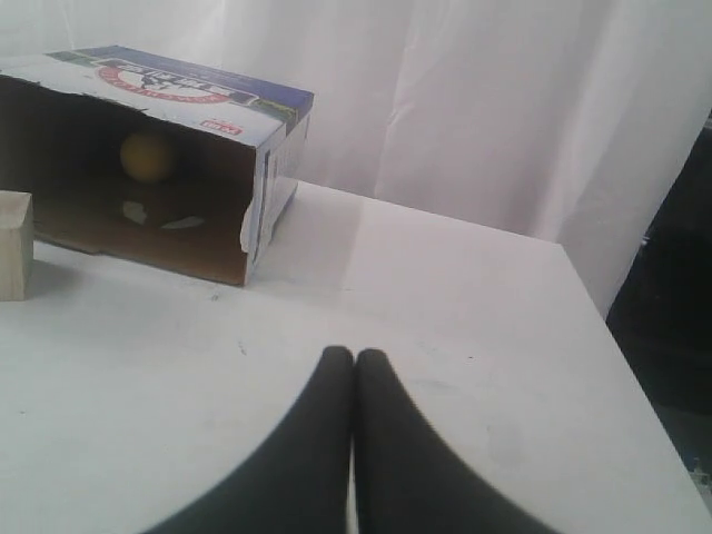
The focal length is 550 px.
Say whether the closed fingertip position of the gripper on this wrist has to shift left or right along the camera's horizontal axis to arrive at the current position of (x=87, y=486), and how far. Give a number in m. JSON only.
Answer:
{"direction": "left", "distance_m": 0.142}

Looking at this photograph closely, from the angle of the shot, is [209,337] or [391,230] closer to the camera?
[209,337]

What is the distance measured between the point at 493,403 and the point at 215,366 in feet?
0.70

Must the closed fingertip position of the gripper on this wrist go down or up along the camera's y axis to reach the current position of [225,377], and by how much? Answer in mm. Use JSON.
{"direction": "down", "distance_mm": 63}

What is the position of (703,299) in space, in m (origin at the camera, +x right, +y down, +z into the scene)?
(1.122, 0.180, 1.780)

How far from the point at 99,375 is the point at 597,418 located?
1.228ft

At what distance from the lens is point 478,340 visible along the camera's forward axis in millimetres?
504

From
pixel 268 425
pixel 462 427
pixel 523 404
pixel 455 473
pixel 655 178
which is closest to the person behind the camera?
pixel 455 473

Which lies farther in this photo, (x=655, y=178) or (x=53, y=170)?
(x=655, y=178)

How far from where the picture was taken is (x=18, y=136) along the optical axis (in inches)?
19.95

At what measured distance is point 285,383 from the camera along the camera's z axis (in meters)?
0.40

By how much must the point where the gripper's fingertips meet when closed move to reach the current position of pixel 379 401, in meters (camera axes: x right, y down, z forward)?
(0.005, -0.006, -0.028)

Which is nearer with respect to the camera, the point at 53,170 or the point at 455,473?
the point at 455,473

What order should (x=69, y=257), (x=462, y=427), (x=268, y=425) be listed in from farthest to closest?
(x=69, y=257) → (x=462, y=427) → (x=268, y=425)

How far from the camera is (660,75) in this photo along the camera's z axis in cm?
71.6

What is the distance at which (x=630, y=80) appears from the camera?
2.362 ft

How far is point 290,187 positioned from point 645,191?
509 mm

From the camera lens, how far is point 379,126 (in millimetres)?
807

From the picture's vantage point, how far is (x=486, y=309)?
0.56 meters

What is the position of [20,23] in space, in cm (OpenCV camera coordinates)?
(-48.5, -31.9, 80.2)

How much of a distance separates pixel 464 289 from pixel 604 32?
41.1 centimetres

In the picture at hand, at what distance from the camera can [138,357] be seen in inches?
15.29

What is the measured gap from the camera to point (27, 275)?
42.7cm

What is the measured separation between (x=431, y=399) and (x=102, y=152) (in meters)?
0.48

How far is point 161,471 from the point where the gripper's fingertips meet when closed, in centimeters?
24.2

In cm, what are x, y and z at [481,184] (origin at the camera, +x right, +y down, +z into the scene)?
(19.3, -9.1, 83.7)

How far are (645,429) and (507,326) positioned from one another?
0.469 ft
